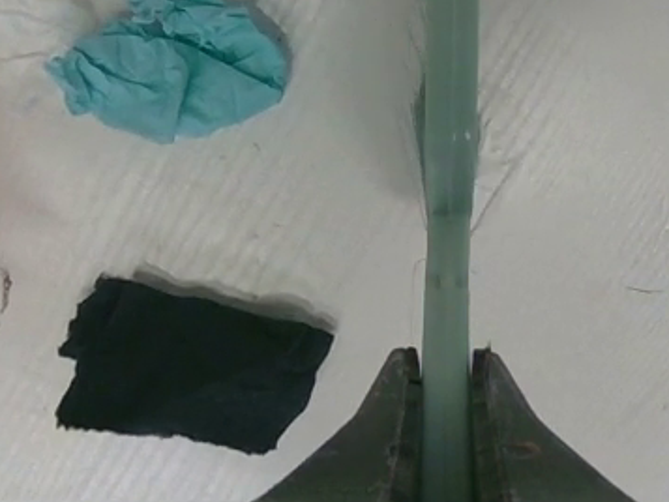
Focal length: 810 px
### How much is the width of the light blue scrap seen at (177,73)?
5.4cm

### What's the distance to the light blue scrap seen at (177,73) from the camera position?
24.4cm

